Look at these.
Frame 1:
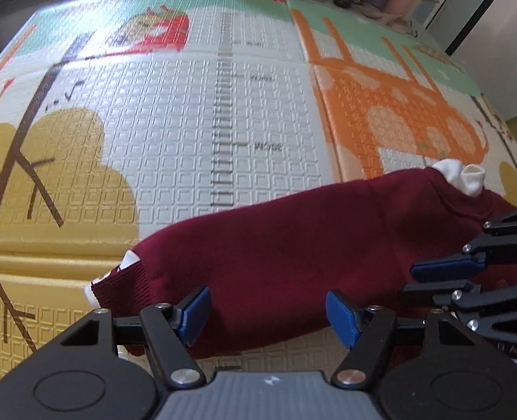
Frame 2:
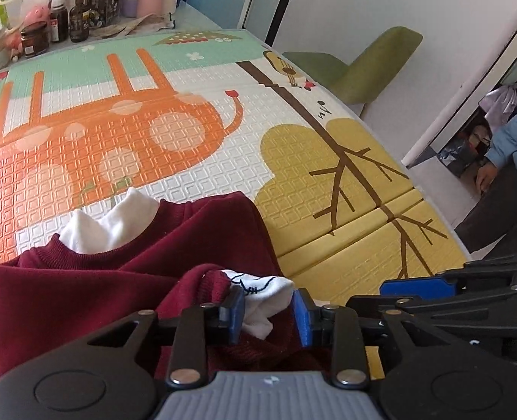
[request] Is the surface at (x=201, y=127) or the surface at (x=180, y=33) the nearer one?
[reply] The surface at (x=201, y=127).
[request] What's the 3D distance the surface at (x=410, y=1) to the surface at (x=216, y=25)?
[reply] 116.2 centimetres.
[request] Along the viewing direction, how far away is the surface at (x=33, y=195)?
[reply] 23.6 centimetres.
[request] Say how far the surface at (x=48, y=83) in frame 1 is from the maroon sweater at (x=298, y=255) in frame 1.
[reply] 40.0 centimetres.
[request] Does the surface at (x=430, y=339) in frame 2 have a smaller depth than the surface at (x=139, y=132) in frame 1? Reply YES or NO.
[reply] YES.
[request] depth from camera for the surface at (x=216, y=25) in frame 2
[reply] 64.7 centimetres.
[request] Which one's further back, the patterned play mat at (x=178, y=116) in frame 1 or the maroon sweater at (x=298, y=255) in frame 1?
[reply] The patterned play mat.
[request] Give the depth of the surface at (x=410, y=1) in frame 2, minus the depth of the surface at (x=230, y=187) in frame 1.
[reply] 77.8 centimetres.
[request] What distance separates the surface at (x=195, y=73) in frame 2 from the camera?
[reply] 45.2 centimetres.
